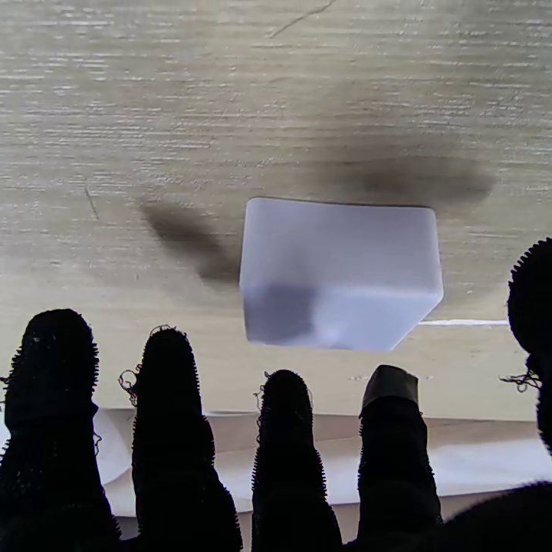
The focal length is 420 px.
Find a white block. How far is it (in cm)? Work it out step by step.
Position in the image: (340, 269)
Edge pixels: (241, 269), (441, 282)
Size in pixels = √((441 - 241)² + (282 - 269)²) = 200 px
Actual size ≈ 5.7 cm
Depth = focal length · actual size / size in pixels = 420 · 5.7 / 200 = 12.0 cm
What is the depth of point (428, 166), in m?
0.11
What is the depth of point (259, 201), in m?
0.13
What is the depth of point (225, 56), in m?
0.08
